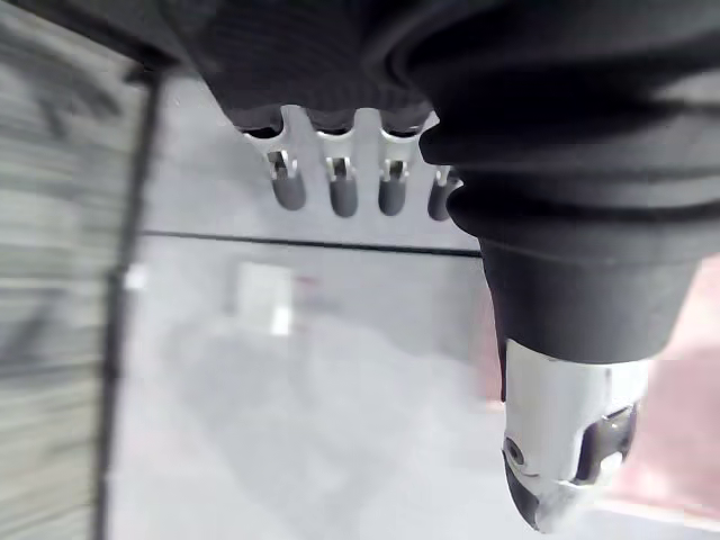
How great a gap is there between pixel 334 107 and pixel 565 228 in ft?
0.21

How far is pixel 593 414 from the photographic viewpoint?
7.8cm

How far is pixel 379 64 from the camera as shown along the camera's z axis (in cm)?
6.6

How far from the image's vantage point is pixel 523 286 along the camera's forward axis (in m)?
0.07

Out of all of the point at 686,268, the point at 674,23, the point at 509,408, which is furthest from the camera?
the point at 509,408

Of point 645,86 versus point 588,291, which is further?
point 588,291

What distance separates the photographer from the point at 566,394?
7.9 cm

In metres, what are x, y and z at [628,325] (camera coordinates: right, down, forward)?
(0.051, 0.009, 0.068)

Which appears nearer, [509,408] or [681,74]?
[681,74]

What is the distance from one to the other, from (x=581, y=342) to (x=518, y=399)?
2.6cm

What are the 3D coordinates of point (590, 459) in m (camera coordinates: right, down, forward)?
(0.053, 0.044, 0.083)

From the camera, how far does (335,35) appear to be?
6.4 centimetres

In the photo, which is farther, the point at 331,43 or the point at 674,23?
the point at 331,43

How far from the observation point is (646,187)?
53mm

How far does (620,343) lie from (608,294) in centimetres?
1.3

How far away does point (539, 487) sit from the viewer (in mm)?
94

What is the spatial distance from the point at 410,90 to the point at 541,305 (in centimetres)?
5.5

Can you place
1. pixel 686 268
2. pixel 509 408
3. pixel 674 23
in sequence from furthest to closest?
pixel 509 408 → pixel 686 268 → pixel 674 23

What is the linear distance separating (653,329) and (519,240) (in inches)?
1.31

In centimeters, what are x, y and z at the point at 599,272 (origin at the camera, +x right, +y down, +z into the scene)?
(4.3, -0.1, 6.4)

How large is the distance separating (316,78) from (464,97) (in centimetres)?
3.5

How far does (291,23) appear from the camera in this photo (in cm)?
6.3

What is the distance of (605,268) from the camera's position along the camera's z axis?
6.3 cm
